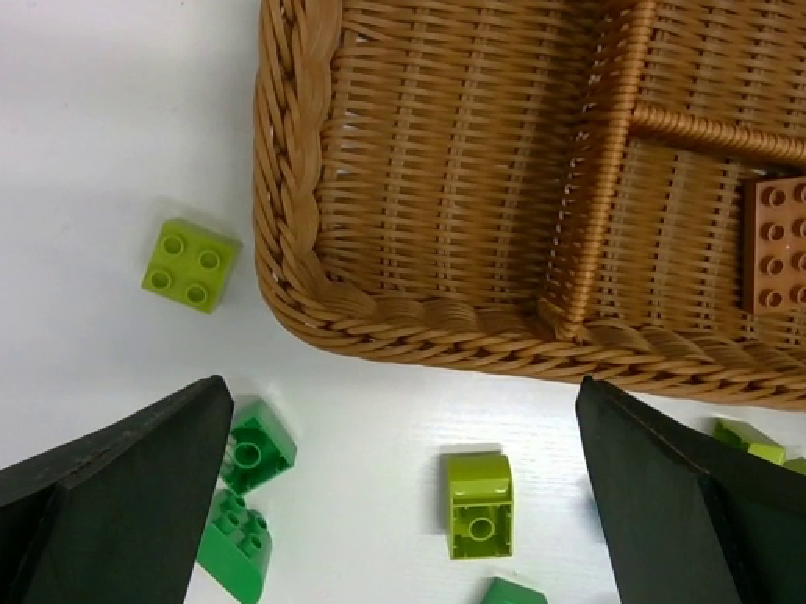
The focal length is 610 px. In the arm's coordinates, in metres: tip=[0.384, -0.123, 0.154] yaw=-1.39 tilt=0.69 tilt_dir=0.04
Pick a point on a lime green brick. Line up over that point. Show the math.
Lime green brick: at (192, 259)
Going straight down, the gripper lands at: (383, 317)
Error right in the picture ≈ -0.080 m
Error up in the picture ≈ 0.021 m
Picture right, in the arm's axes = (cos(yaw), sin(yaw)) = (cos(-1.39), sin(-1.39)) = (0.180, -0.984)
Picture up, in the arm's axes = (-sin(yaw), cos(yaw)) = (0.984, 0.180)
Move = error right × picture right + error up × picture up = -0.080 × (0.180, -0.984) + 0.021 × (0.984, 0.180) = (0.006, 0.083) m
New position = tip + move = (0.384, -0.123) + (0.006, 0.083) = (0.390, -0.040) m
Length of the move = √(0.006² + 0.083²) = 0.083 m
Lined up to begin with (within 0.02 m)? 0.083 ≥ 0.02, so no
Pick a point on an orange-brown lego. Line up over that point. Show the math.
Orange-brown lego: at (778, 208)
Going straight down, the gripper lands at: (383, 317)
Error right in the picture ≈ 0.183 m
Error up in the picture ≈ 0.041 m
Picture right, in the arm's axes = (cos(yaw), sin(yaw)) = (cos(-1.39), sin(-1.39)) = (0.180, -0.984)
Picture up, in the arm's axes = (-sin(yaw), cos(yaw)) = (0.984, 0.180)
Move = error right × picture right + error up × picture up = 0.183 × (0.180, -0.984) + 0.041 × (0.984, 0.180) = (0.073, -0.173) m
New position = tip + move = (0.384, -0.123) + (0.073, -0.173) = (0.457, -0.296) m
Length of the move = √(0.073² + (-0.173)²) = 0.188 m
Lined up to begin with (within 0.02 m)? 0.188 ≥ 0.02, so no
